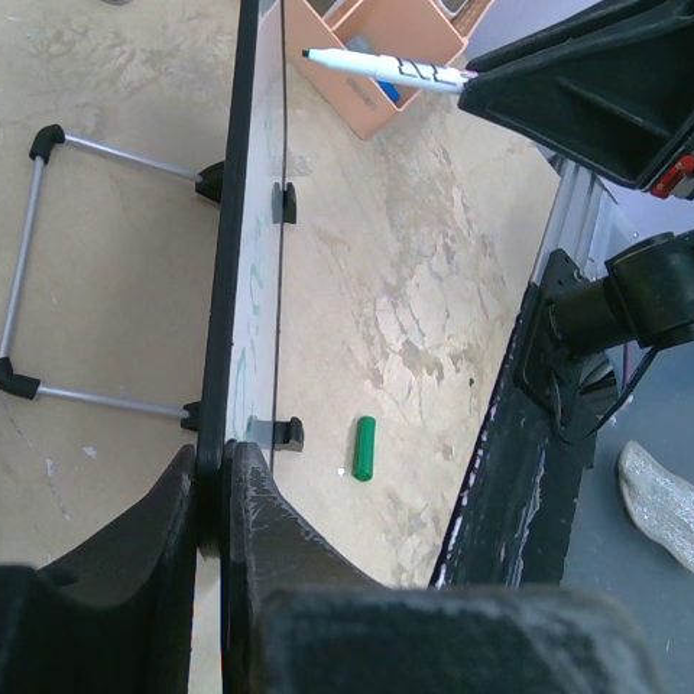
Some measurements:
Do I correct left or right to get aligned with the white marker located at [424, 75]?
Answer:
right
depth from camera for the white marker located at [424, 75]
Report lengths in centimeters.
Answer:
25.6cm
